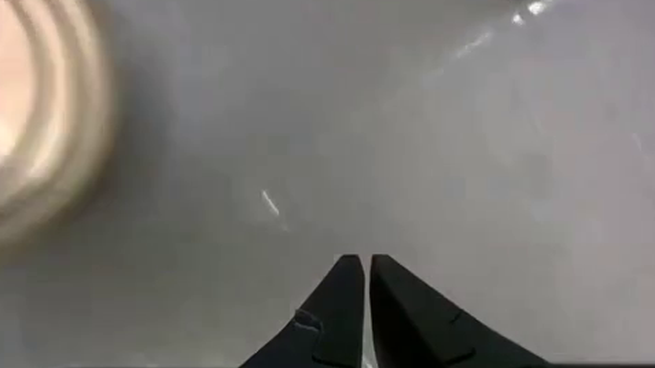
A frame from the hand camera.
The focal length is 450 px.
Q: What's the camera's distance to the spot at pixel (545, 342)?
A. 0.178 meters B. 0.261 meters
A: A.
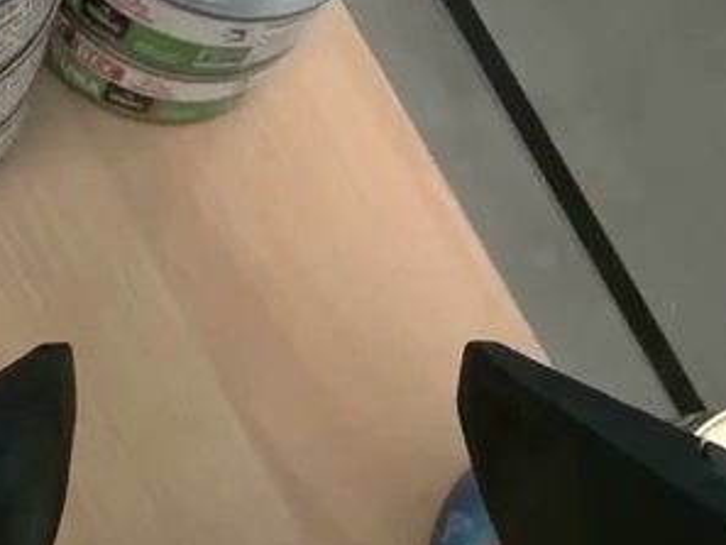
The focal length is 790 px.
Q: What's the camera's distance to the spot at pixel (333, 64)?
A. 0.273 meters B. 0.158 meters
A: A.
